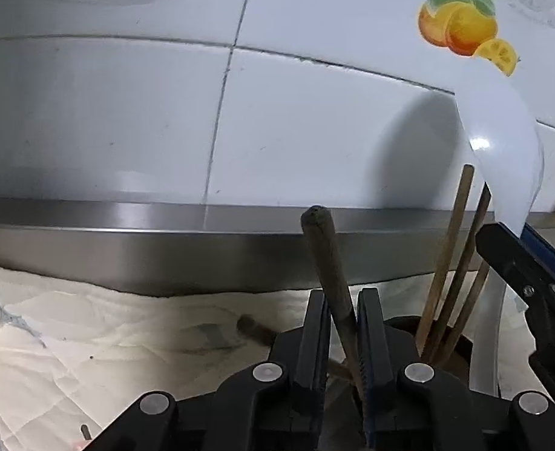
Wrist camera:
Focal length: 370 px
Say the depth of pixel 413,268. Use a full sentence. In this image, the depth of pixel 413,268 is roughly 32.1 cm.
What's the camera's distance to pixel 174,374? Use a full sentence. Pixel 174,374 lies at roughly 26.6 cm from the camera.
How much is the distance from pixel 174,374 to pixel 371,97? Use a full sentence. The distance from pixel 174,374 to pixel 371,97 is 24.4 cm.
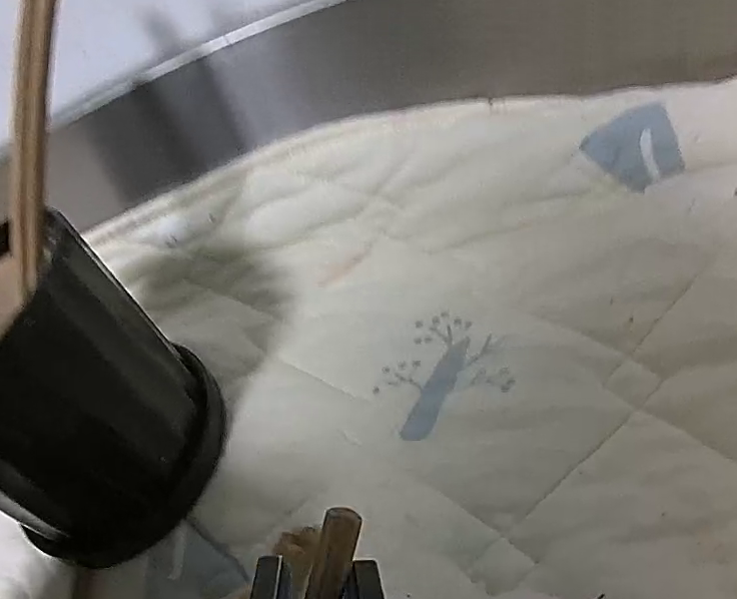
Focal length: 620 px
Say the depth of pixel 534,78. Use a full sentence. In this image, the depth of pixel 534,78 is roughly 27.2 cm.
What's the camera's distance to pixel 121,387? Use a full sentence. Pixel 121,387 lies at roughly 20.1 cm from the camera.
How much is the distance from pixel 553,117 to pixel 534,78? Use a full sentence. The distance from pixel 553,117 to pixel 534,78 is 2.5 cm.
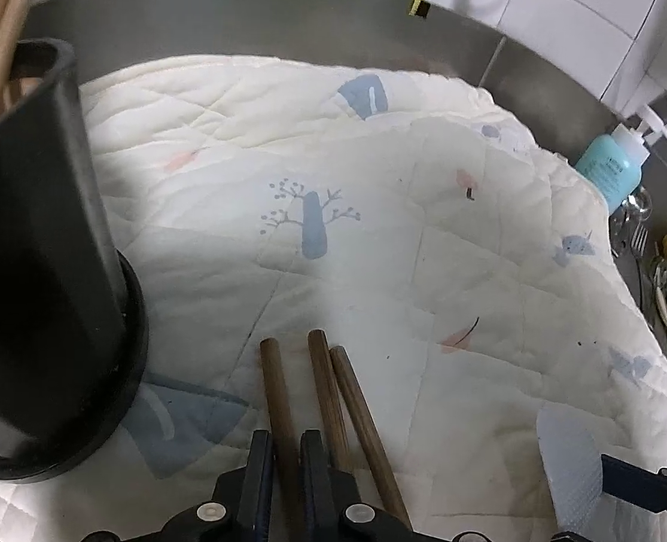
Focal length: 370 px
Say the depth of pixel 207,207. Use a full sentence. In this image, the depth of pixel 207,207 is roughly 17.9 cm.
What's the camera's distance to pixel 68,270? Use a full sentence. Pixel 68,270 lies at roughly 6.9 cm from the camera.
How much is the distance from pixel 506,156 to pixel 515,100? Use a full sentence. The distance from pixel 506,156 to pixel 515,100 is 16.9 cm.
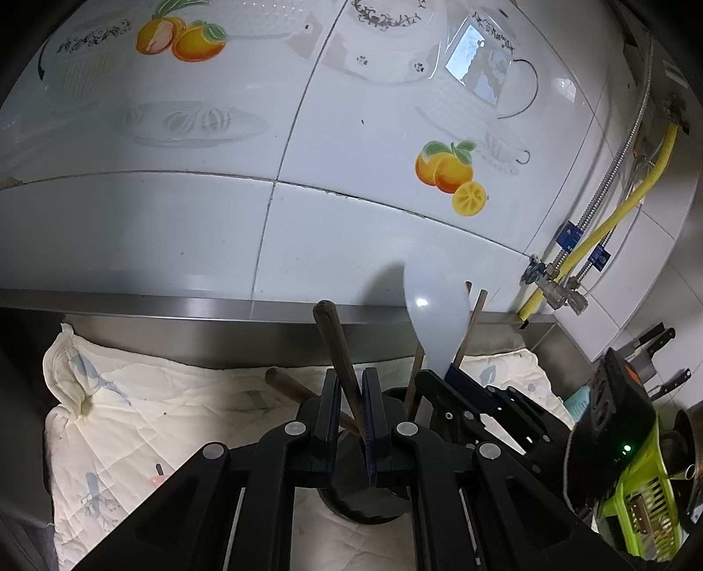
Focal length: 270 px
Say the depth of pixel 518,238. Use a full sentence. In this image, the depth of pixel 518,238 is roughly 29.4 cm.
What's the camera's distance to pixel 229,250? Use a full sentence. Pixel 229,250 lies at roughly 19.2 cm from the camera.
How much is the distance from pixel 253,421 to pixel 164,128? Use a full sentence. The distance from pixel 253,421 to pixel 164,128 is 27.1 cm.
